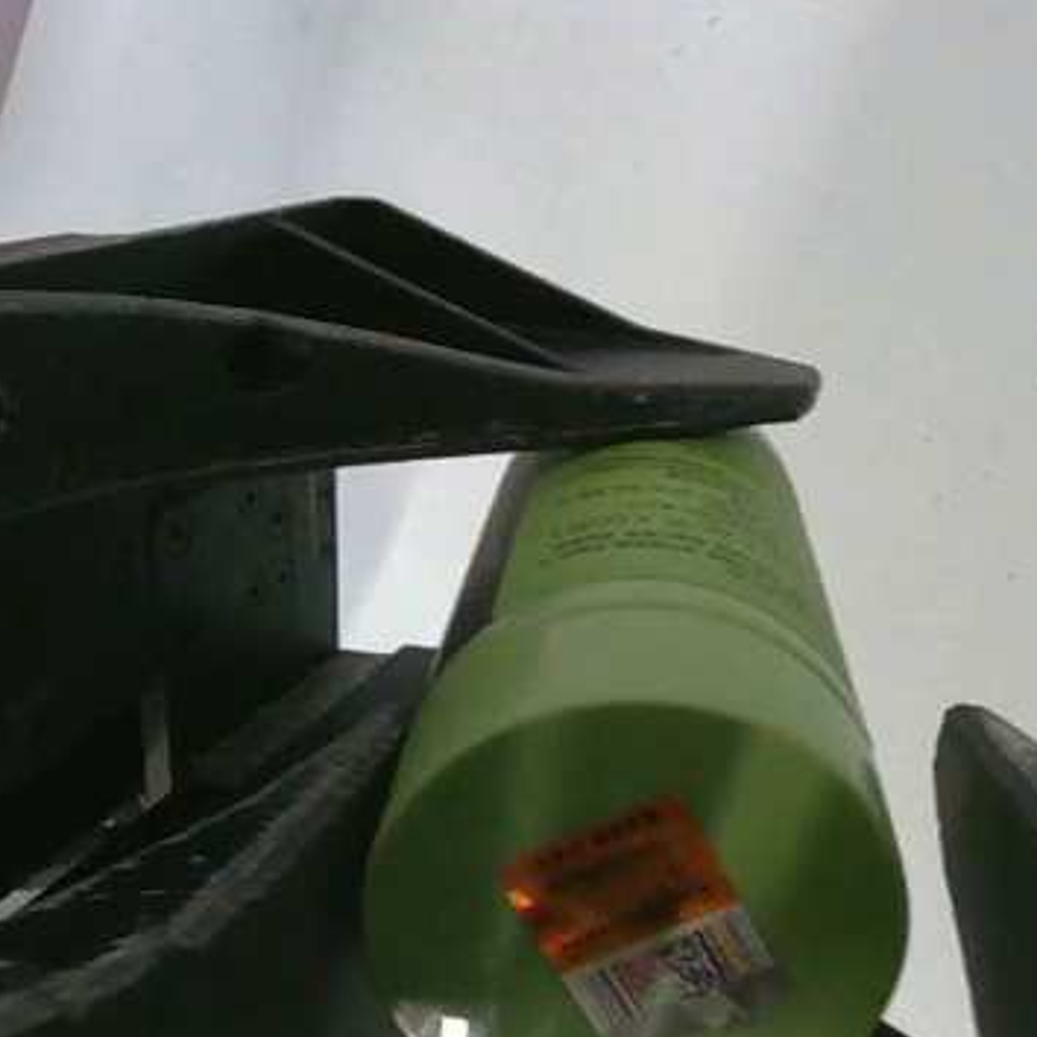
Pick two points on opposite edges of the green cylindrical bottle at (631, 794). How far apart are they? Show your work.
True size ≈ 4.2 cm
Opposite edges: (386, 825), (871, 764)
Size in the image = √((871 − 386)² + (825 − 764)²) = 489 px
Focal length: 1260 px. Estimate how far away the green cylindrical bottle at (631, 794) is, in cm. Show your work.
Depth = focal length × true size / size in the image = 1260 × 4.2 / 489 = 10.8 cm
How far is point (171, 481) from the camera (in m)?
0.138
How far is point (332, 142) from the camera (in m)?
0.526
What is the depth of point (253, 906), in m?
0.089
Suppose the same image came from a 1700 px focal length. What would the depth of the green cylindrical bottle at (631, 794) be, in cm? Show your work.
Depth = focal length × true size / size in the image = 1700 × 4.2 / 489 = 14.6 cm
